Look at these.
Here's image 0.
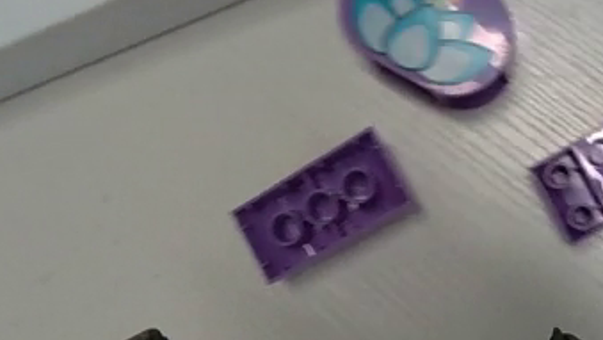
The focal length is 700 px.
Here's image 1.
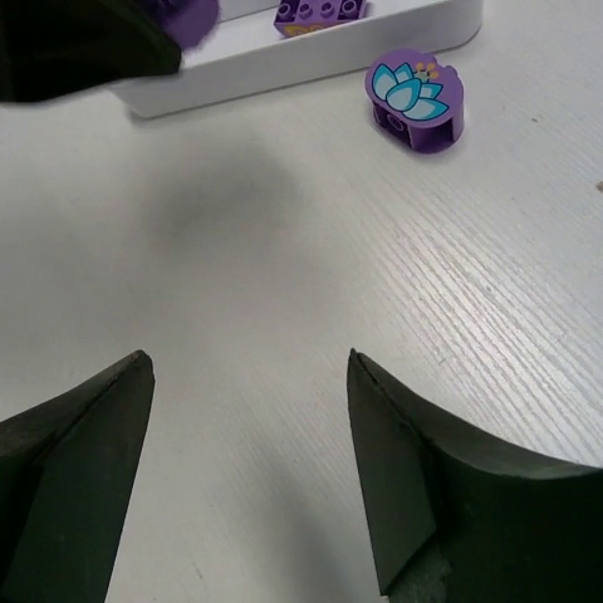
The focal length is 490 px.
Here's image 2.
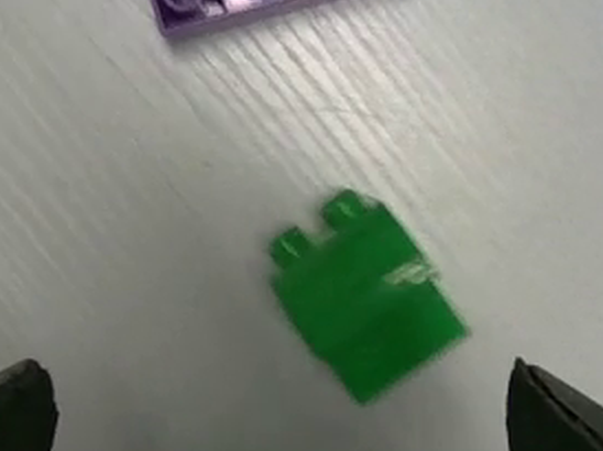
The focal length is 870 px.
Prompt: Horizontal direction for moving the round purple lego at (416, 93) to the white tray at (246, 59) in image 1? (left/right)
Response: left

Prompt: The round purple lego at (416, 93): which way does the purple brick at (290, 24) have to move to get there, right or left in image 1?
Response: right

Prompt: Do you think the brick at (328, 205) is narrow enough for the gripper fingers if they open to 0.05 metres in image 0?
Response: yes

